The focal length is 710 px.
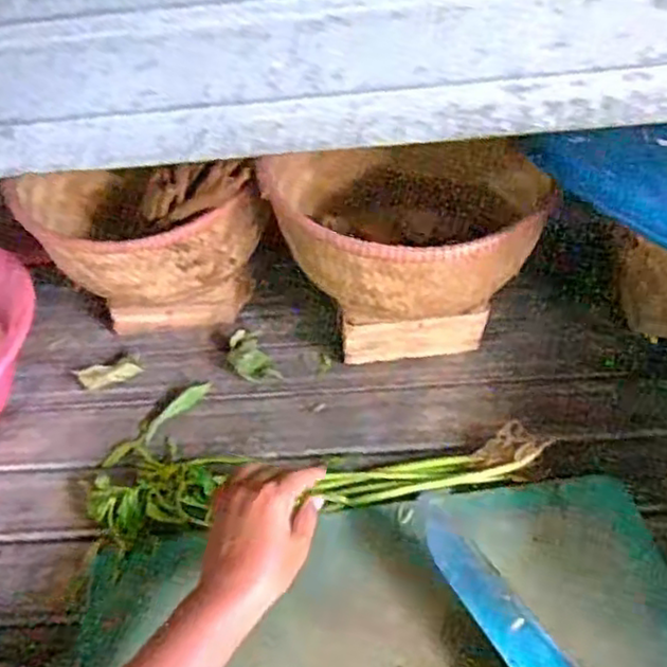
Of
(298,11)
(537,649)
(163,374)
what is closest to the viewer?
(298,11)

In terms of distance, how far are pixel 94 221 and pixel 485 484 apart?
0.497 meters

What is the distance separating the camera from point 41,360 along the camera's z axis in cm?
79.1

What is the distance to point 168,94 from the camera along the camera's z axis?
0.867 feet

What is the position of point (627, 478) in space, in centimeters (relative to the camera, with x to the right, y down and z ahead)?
(24.9, 12.3, 60.6)

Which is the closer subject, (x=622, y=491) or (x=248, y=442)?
(x=622, y=491)

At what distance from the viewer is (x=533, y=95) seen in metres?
0.258

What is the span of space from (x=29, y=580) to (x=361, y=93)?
51.3cm

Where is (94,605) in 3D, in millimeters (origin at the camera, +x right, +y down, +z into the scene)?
(-189, 215, 565)

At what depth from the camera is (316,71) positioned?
25.6cm

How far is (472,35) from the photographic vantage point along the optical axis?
24.6cm

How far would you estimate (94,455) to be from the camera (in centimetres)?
69.7

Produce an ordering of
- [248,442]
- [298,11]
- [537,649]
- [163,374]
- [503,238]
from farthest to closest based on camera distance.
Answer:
[163,374]
[248,442]
[503,238]
[537,649]
[298,11]

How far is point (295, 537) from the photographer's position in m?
0.522

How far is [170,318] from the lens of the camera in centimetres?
82.3

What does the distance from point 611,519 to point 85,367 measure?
545 mm

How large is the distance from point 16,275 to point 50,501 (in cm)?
25.5

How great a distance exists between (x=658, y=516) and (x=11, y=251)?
67.5cm

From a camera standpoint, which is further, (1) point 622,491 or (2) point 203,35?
(1) point 622,491

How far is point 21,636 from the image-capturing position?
1.830 ft

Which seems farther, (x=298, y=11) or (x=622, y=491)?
(x=622, y=491)

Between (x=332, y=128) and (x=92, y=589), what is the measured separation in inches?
18.15

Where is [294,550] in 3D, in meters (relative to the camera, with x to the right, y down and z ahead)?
(-0.028, 0.156, 0.516)
